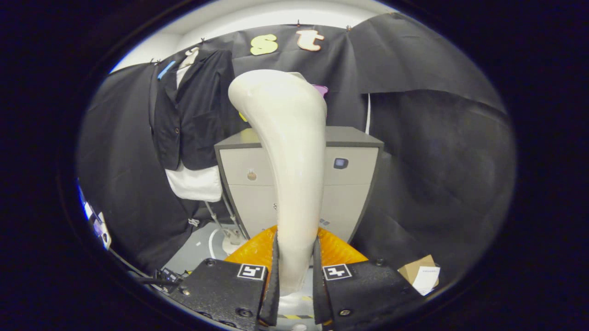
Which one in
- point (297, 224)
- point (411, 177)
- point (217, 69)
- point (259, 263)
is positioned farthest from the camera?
point (411, 177)

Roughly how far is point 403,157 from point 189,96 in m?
1.050

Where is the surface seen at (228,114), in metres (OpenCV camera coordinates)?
(-0.267, -0.252, 0.500)

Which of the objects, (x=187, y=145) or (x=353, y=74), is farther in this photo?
(x=353, y=74)

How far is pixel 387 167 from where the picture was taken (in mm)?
814

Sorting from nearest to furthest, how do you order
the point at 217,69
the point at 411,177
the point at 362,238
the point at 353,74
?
the point at 217,69 → the point at 411,177 → the point at 353,74 → the point at 362,238

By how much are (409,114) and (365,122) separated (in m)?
0.394

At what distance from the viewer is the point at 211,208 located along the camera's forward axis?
2.276 feet

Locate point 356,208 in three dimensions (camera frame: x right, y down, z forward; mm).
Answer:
(231, 165, 548)

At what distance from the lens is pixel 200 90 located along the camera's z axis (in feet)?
1.319

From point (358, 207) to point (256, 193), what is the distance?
1.291 feet

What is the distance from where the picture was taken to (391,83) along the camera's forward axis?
1.663ft

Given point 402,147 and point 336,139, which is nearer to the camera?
point 336,139

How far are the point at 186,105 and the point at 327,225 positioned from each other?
815 millimetres

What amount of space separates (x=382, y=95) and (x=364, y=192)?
26.81 inches

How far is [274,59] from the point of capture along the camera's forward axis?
2.322 ft

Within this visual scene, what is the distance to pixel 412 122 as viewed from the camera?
53.4cm

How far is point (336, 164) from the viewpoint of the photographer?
1.494ft

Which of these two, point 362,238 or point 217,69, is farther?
point 362,238

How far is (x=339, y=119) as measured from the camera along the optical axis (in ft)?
3.095

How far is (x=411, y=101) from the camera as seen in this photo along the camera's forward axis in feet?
1.582

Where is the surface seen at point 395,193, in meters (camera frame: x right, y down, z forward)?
(0.577, 0.152, 0.760)

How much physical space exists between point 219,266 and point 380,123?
1.006m
